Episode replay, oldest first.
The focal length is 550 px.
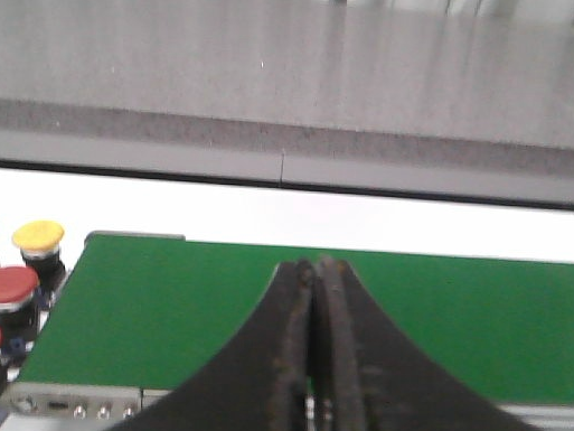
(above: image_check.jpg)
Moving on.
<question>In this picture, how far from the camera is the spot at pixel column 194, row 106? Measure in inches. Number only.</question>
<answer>24.4</answer>
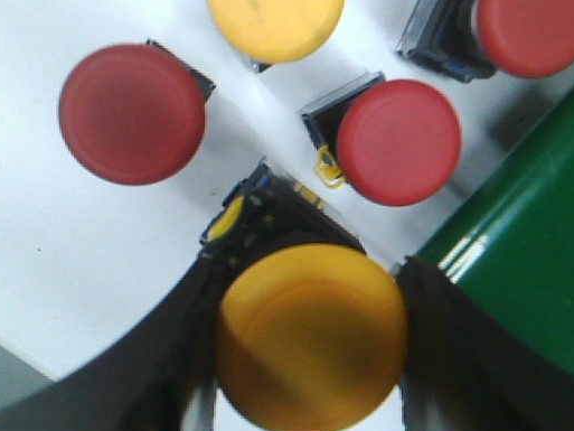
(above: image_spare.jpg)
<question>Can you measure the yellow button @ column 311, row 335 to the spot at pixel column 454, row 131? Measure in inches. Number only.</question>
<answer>3.4</answer>
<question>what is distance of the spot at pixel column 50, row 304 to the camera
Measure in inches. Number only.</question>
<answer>9.3</answer>
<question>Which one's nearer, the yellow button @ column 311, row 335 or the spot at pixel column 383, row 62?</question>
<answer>yellow button @ column 311, row 335</answer>
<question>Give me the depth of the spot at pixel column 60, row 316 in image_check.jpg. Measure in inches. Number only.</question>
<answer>15.4</answer>
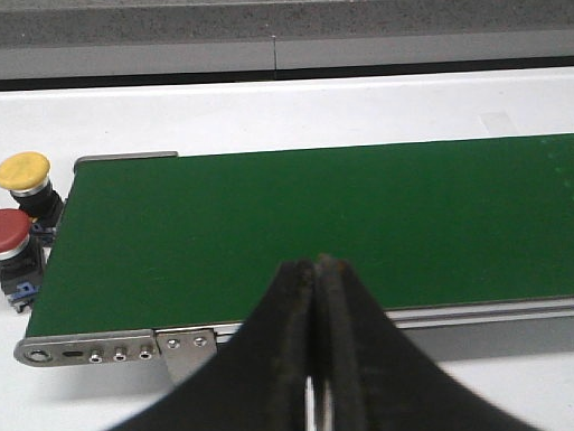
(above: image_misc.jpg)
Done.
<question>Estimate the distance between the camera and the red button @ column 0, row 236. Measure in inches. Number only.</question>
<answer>14.8</answer>
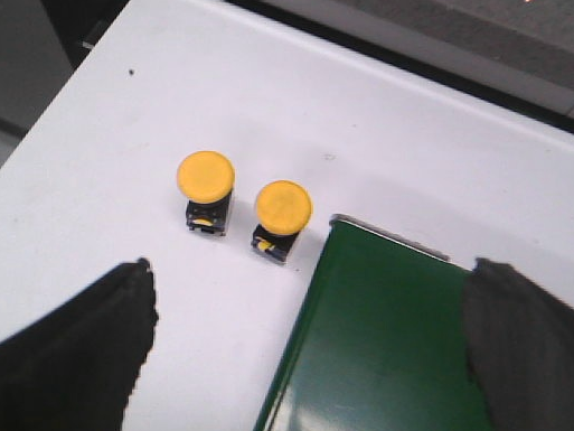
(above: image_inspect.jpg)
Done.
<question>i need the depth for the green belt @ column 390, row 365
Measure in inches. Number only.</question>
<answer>13.2</answer>
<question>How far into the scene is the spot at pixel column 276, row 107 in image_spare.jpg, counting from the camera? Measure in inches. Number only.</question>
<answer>8.9</answer>
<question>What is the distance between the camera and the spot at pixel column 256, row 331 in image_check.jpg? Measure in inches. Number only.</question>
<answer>3.5</answer>
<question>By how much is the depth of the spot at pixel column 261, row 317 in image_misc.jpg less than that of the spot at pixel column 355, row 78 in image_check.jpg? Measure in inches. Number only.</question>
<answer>25.6</answer>
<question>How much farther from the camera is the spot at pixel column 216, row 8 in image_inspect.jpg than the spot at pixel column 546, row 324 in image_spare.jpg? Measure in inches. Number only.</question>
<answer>12.8</answer>
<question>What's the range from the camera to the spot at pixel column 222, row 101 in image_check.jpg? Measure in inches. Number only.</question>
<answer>25.2</answer>
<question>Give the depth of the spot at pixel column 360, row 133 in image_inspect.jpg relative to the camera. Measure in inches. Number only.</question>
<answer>18.5</answer>
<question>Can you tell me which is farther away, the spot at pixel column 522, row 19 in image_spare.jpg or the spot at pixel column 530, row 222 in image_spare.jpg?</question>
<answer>spot at pixel column 530, row 222 in image_spare.jpg</answer>
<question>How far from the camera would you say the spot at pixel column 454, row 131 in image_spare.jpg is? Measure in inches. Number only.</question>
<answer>6.3</answer>
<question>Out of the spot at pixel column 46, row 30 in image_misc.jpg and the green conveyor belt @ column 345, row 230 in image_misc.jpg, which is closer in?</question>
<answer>green conveyor belt @ column 345, row 230 in image_misc.jpg</answer>
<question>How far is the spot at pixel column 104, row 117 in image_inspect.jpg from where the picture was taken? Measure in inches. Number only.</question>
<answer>18.1</answer>
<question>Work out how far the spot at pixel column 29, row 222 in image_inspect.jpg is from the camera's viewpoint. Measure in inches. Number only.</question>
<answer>16.7</answer>
